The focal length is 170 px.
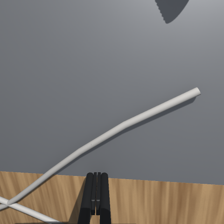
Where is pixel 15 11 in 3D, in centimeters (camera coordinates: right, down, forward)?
(-6.0, -6.2, 10.1)

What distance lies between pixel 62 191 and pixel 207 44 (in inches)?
5.91

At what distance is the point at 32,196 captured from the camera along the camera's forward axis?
0.498 ft

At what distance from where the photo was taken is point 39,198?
0.151 m

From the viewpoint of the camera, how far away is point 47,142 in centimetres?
13.0

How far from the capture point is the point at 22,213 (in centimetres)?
16.2

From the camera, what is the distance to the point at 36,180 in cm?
14.0

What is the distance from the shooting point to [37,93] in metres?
0.117

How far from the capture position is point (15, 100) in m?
0.121

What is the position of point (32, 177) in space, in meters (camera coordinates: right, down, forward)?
(-0.069, 0.058, 0.144)

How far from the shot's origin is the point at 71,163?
0.437 feet

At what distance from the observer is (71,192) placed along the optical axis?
143 mm

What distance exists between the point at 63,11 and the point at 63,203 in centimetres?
15.1

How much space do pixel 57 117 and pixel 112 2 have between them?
81 millimetres

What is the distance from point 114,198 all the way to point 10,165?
9.5cm

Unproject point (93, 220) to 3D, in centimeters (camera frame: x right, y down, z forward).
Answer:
(-1.7, 9.7, 15.0)
